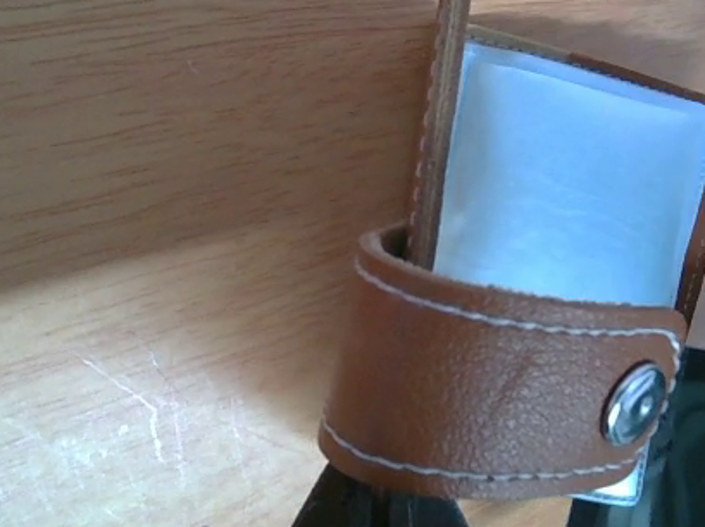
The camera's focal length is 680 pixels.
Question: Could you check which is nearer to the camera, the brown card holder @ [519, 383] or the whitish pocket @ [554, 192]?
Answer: the brown card holder

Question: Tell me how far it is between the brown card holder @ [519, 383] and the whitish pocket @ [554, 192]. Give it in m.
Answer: 0.058 metres

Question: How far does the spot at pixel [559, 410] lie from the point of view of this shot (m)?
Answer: 0.073 metres from the camera.

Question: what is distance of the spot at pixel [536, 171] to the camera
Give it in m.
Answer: About 0.119 metres.

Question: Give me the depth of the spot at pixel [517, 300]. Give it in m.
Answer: Around 0.069 metres.

